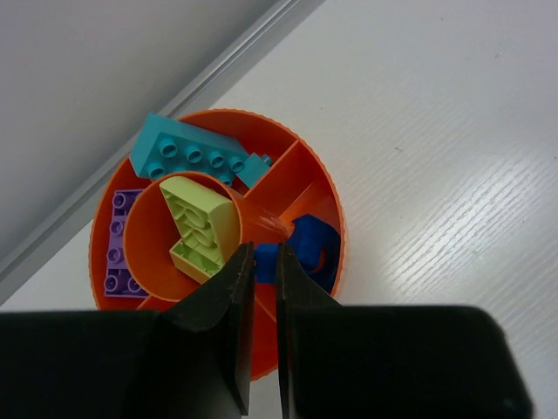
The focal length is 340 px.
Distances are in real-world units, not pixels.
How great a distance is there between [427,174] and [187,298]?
21.8cm

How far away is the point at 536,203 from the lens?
0.759 feet

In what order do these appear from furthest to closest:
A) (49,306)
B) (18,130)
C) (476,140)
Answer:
(49,306), (18,130), (476,140)

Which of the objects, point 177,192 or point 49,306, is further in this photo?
point 49,306

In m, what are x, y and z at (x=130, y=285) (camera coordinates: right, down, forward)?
(-0.087, 0.043, 0.195)

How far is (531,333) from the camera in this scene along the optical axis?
0.716 feet

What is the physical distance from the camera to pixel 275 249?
0.145 m

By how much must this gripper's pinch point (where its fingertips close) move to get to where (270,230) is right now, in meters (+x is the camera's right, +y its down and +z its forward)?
(0.000, -0.007, 0.043)

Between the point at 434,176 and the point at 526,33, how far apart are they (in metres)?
0.129

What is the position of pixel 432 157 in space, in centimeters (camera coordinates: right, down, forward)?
(11.2, -3.9, 25.4)

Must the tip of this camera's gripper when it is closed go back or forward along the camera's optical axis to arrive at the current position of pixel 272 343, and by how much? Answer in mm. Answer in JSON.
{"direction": "forward", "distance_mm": 24}

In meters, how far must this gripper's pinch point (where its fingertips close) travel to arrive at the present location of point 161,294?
0.058

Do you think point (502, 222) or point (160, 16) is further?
point (160, 16)

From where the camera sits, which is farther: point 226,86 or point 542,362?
point 226,86

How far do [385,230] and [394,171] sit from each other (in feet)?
0.151

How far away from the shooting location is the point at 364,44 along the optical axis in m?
0.285

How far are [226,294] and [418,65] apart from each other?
258 millimetres

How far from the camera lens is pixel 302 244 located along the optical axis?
21.7 cm

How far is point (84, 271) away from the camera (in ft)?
1.021

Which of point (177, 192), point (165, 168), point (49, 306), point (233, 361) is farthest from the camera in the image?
point (49, 306)

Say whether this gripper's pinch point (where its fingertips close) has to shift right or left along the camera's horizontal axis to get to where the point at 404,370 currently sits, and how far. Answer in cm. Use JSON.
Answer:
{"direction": "right", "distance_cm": 1.8}

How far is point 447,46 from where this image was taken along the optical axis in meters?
0.267

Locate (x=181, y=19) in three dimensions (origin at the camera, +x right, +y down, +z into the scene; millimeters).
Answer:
(-88, -166, 296)

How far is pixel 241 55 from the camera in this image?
1.096ft

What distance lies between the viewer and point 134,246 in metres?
0.177

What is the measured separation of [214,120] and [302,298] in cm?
14.9

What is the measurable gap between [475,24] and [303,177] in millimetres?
189
